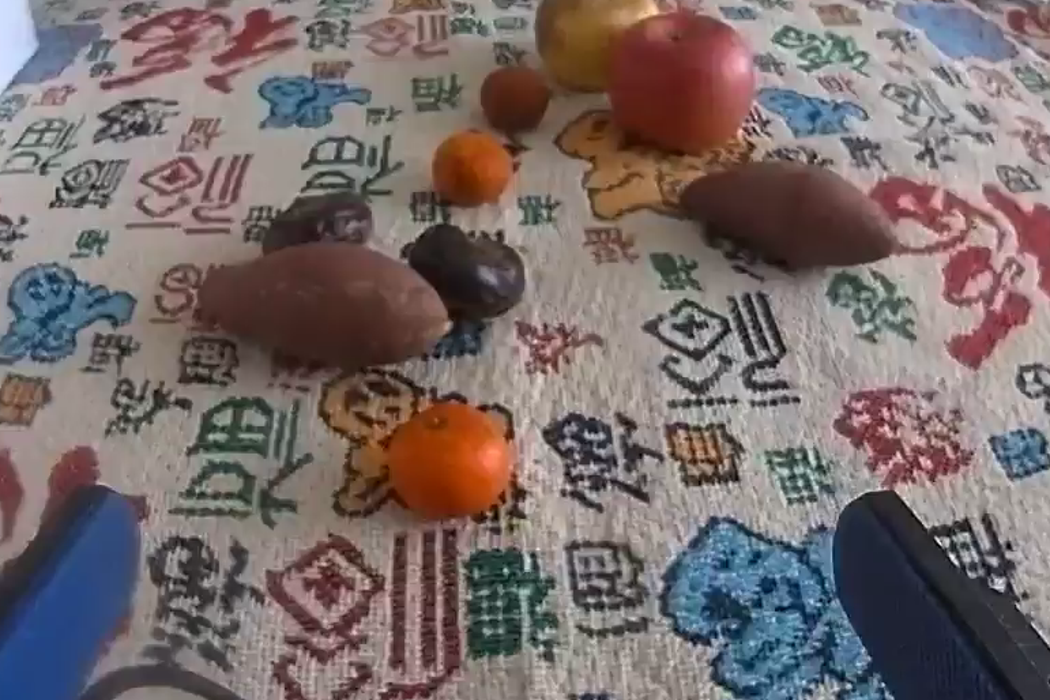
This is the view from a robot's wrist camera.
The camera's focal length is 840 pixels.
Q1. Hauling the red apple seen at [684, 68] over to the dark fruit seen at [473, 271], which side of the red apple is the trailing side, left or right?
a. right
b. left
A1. a.

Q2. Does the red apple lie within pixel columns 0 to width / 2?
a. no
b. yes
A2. a.

